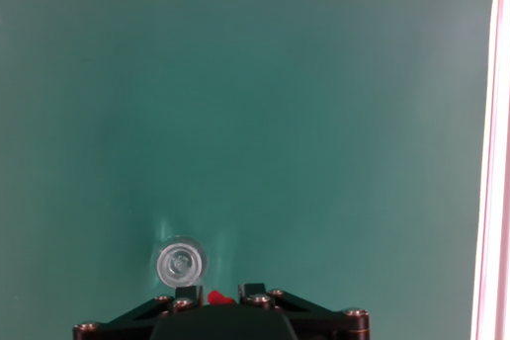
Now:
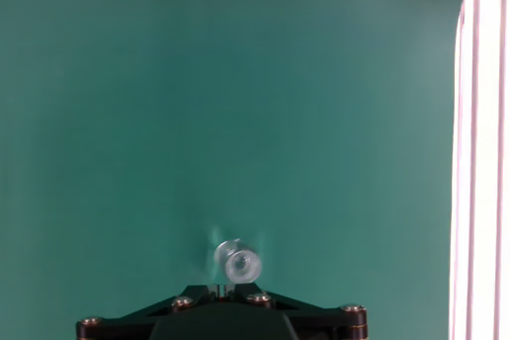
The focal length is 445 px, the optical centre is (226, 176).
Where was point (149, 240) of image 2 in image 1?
[81, 226]
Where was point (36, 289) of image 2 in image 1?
out of view
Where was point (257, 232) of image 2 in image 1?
[218, 230]
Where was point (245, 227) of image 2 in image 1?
[204, 222]
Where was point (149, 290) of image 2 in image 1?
[74, 289]
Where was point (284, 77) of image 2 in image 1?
[268, 41]
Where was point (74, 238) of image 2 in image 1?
out of view
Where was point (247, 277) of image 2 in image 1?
[183, 280]
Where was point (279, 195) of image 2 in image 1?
[250, 185]
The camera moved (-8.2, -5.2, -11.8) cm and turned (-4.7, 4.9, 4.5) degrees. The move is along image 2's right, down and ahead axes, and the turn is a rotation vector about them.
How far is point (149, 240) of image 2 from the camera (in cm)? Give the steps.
Match in image 1: (81, 226)
Lens distortion: small
With the camera's turn undone = (81, 226) rotated by (4.7, -4.9, -4.5) degrees = (42, 203)
Disparity in x = 42 - 149 = -107 px
Pixels from centre = 42 - 226 = -184 px
Depth = (focal length · move right - pixels from centre · move ahead) / disparity = (445 · (-8.2) - (-184) · (-11.8)) / (-107) = (-3649 - 2171.2) / (-107) = -5820.2 / (-107) = 54.4 cm
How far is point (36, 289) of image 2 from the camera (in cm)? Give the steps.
Match in image 1: out of view, so can't triangulate
Depth by eye ≈ 52.7 cm
